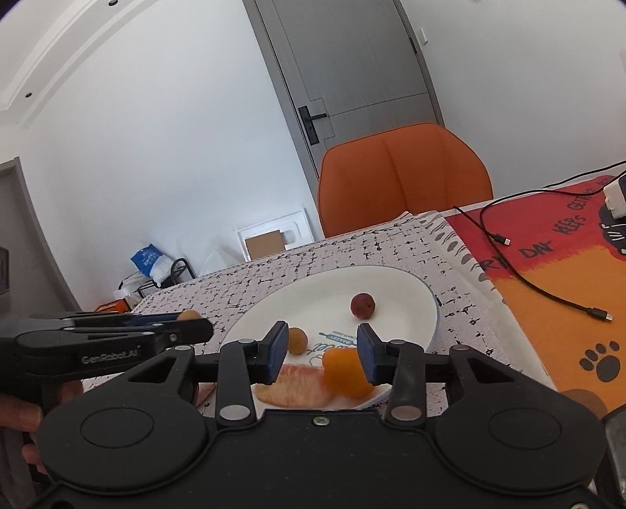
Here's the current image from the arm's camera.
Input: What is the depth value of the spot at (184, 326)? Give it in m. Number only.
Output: 0.172
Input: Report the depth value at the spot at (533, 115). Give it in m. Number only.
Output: 0.664
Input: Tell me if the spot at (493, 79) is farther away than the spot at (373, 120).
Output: no
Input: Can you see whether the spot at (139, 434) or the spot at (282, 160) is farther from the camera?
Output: spot at (282, 160)
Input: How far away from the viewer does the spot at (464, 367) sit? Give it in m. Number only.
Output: 0.074
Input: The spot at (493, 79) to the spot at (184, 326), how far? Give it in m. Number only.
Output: 1.191
